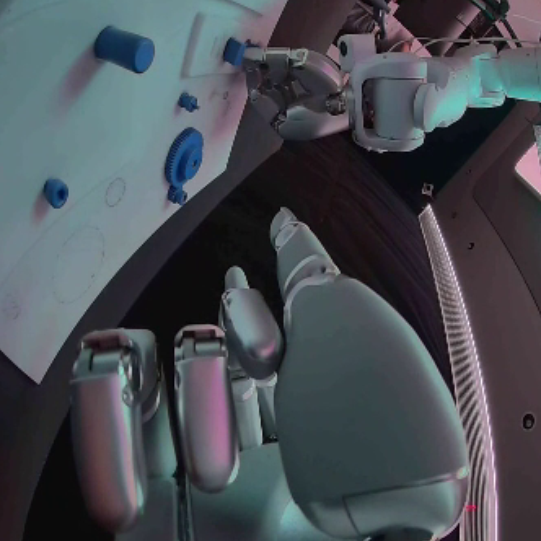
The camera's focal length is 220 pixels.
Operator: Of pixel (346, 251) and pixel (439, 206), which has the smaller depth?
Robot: Pixel (346, 251).
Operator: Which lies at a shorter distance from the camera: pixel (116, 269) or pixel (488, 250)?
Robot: Pixel (116, 269).
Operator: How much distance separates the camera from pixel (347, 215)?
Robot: 1.37 m.
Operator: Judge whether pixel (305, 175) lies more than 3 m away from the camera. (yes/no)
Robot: No.
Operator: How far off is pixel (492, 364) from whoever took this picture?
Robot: 0.89 m.
